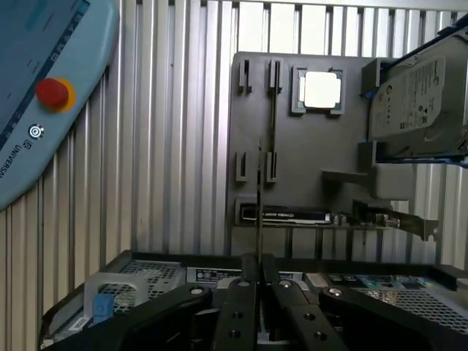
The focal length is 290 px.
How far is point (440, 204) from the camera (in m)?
0.372
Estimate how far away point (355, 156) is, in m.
0.360
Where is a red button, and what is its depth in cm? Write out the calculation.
Location: (51, 91)
Edges: (51, 78), (51, 107)
Span in pixels = 107 − 78 = 29 px
Real span ≈ 3.1 cm
Distance from the camera = focal length × real span ÷ span in pixels = 290 × 3.1 ÷ 29 = 31.0 cm
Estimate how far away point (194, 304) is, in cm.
9.6
